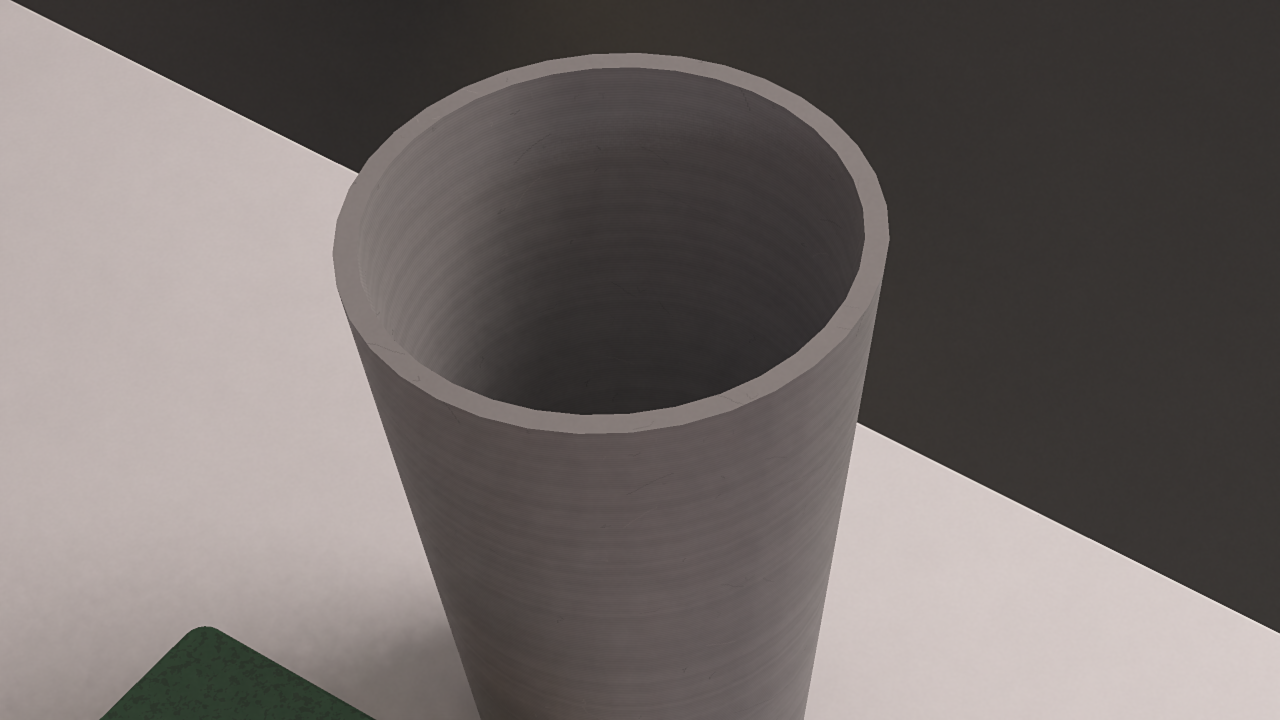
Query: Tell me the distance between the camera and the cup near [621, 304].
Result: 384 millimetres.
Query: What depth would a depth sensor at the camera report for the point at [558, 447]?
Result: It's about 315 millimetres away.
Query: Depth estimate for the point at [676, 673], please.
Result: The depth is 355 millimetres.
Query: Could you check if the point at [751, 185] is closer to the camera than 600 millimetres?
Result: Yep
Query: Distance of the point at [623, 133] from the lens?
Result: The depth is 365 millimetres.
